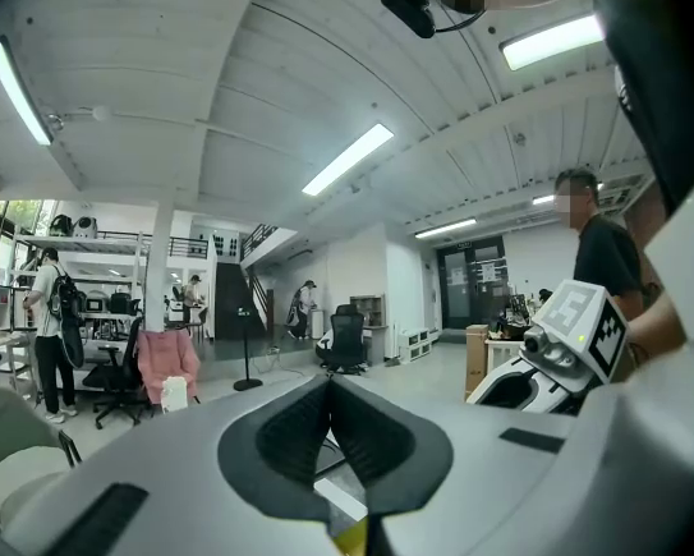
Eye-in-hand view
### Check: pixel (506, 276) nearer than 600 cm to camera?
Yes

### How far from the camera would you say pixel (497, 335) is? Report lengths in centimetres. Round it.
Approx. 158 cm

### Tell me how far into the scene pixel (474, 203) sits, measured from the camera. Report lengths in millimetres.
Approx. 3160 mm

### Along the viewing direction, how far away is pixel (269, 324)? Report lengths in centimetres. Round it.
Approx. 470 cm

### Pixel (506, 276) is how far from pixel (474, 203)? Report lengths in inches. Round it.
Approx. 90 in

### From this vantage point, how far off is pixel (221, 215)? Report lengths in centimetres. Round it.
Approx. 263 cm

